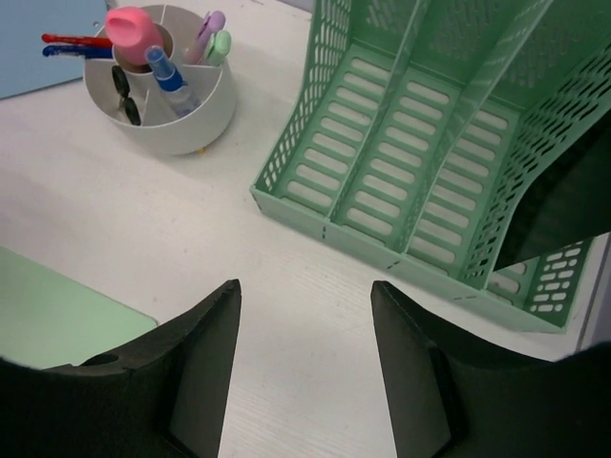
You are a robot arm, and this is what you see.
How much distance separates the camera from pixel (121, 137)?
0.47 meters
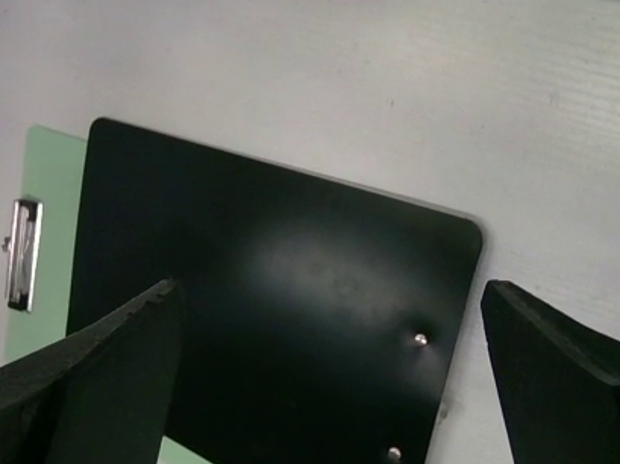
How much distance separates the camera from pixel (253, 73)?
0.38 meters
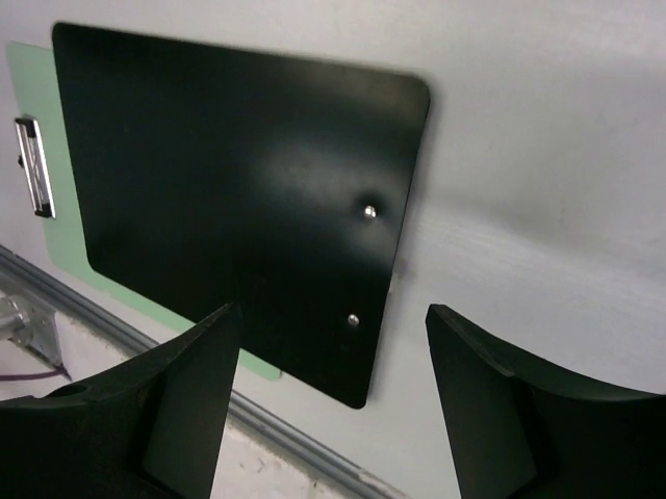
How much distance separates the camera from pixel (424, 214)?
0.22 meters
